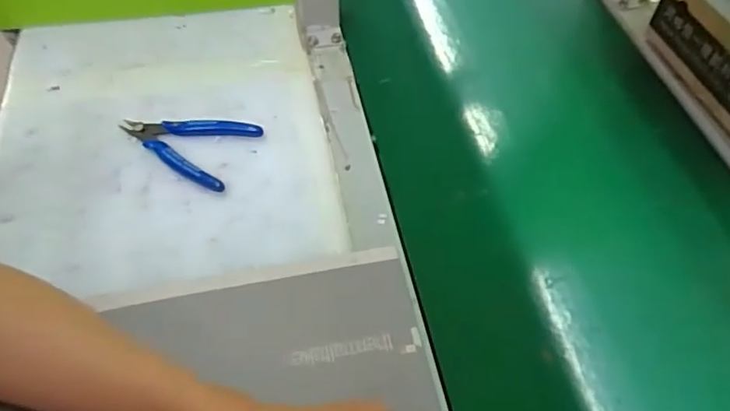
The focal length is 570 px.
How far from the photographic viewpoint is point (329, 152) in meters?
0.512

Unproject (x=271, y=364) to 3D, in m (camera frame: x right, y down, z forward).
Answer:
(-0.062, 0.106, 0.382)

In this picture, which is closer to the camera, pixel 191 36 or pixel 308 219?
pixel 308 219

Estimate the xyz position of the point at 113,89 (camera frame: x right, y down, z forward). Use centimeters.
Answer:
(-24.6, -11.3, 56.1)

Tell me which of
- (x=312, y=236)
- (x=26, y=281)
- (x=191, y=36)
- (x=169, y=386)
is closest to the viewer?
(x=169, y=386)

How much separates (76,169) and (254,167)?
0.152 m

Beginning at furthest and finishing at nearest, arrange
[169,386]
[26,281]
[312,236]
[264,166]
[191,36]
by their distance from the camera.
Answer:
[191,36]
[264,166]
[312,236]
[26,281]
[169,386]

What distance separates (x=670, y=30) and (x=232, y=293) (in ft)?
1.578

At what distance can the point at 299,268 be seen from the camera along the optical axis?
1.402 ft

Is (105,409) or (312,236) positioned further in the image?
(312,236)

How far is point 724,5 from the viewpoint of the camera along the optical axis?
0.493 m

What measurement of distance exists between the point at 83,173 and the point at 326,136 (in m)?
0.210

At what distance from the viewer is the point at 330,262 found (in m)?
0.431

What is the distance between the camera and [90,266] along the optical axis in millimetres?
436

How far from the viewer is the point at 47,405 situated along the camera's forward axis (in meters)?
0.346

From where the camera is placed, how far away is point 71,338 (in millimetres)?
347

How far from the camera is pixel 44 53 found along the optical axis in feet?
1.967

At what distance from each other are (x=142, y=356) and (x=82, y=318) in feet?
0.156

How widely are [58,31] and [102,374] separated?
1.435 feet

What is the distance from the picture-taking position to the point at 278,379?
37.7 centimetres

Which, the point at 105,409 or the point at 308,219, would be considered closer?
the point at 105,409

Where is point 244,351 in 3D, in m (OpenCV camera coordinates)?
(-0.081, 0.098, 0.386)

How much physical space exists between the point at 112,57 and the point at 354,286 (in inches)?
14.76
